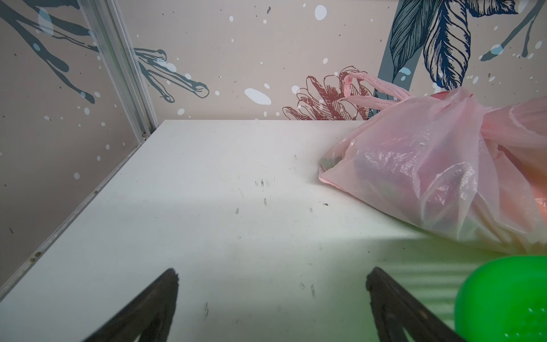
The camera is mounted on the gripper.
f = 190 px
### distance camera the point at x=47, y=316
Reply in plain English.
Somewhere near 0.166 m.

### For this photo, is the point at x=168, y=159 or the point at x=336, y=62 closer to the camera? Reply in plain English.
I'd say the point at x=168, y=159.

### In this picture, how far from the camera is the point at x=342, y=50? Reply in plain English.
Somewhere near 0.416 m.

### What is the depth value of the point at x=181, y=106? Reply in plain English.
It's 0.461 m away.

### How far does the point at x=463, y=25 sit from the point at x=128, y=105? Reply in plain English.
It's about 0.728 m.

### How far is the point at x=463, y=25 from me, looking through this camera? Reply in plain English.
It's roughly 0.399 m from the lens.

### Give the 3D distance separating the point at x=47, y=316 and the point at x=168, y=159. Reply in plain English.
roughly 0.221 m

